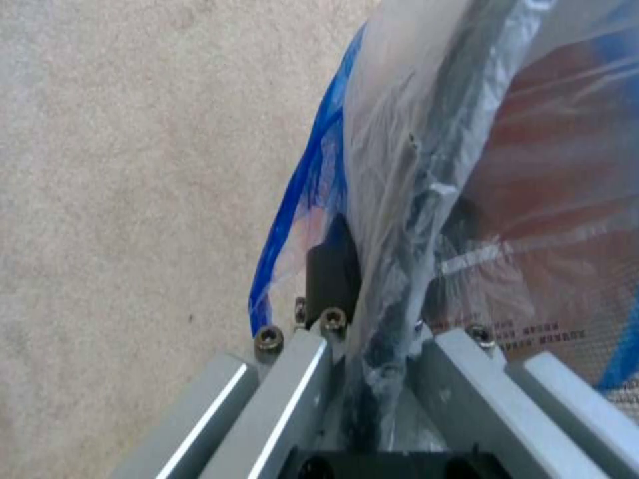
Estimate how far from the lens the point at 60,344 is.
About 0.400 m from the camera.
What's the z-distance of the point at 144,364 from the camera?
Roughly 0.431 m.
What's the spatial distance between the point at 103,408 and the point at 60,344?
Roughly 0.080 m in a straight line.
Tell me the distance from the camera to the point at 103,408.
Estimated at 0.420 m.
